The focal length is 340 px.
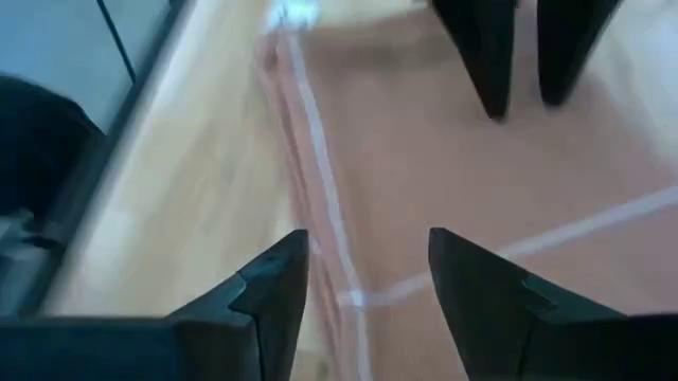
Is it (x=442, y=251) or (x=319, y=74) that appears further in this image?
(x=319, y=74)

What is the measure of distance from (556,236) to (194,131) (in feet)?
0.70

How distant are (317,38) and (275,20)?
0.135 feet

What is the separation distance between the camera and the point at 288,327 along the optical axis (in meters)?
0.08

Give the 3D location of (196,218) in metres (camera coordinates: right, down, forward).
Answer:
(-0.076, 0.015, 0.183)

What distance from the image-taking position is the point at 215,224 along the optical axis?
0.18 m

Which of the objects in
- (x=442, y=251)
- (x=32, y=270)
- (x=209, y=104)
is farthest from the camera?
(x=209, y=104)

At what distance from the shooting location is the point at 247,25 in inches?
10.14

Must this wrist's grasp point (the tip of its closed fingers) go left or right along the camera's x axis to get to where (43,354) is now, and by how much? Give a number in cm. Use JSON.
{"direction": "left", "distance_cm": 4.0}

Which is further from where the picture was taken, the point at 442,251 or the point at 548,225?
the point at 548,225

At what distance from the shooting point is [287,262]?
7.9 cm

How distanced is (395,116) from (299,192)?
78 millimetres

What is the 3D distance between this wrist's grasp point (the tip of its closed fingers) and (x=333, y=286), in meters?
0.07

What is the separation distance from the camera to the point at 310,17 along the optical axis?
0.25 m

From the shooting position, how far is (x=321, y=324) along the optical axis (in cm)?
15.8

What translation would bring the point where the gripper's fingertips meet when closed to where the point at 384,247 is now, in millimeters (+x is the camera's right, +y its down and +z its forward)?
(13, 10, 68)

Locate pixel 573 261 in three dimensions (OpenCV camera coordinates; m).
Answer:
(0.116, 0.035, 0.167)

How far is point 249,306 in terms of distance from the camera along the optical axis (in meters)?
0.06

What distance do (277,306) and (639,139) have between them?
8.85 inches

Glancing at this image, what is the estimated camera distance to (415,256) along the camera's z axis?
0.17 meters

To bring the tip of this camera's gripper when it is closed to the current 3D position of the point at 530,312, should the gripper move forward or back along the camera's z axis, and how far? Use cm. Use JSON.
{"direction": "back", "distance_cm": 4.9}

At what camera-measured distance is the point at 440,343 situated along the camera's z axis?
15.4 centimetres

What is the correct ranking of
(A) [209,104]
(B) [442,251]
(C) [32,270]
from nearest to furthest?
(B) [442,251] < (C) [32,270] < (A) [209,104]

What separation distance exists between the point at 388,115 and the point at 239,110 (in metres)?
0.09

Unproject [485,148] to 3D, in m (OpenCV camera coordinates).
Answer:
(0.086, -0.025, 0.200)

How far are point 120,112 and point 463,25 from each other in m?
0.21

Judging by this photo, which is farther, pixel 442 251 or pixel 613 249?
pixel 613 249
